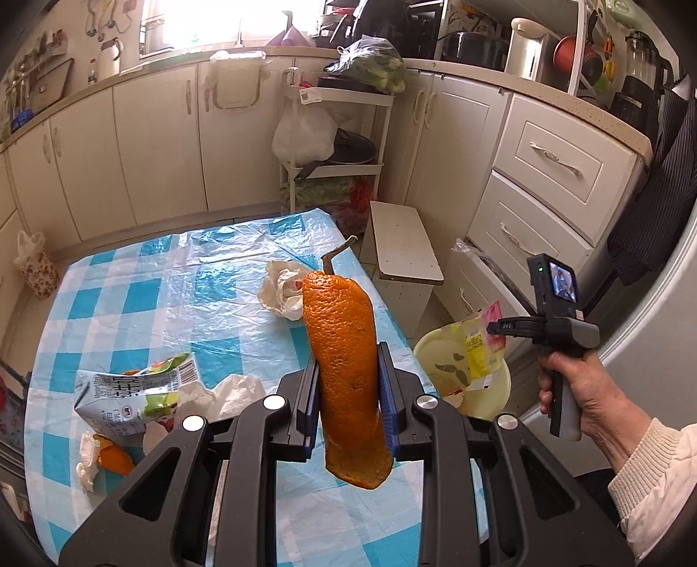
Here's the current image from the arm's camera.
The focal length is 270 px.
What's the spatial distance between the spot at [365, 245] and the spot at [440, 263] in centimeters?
27.1cm
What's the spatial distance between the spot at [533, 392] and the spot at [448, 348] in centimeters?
48.0cm
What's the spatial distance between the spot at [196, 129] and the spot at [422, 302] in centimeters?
101.4cm
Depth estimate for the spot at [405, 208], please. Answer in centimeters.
88.3cm
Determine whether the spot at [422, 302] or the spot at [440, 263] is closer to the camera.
The spot at [422, 302]
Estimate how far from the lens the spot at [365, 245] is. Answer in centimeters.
94.5cm
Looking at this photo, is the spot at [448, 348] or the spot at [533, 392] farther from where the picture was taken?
The spot at [533, 392]
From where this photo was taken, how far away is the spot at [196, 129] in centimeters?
78.7cm
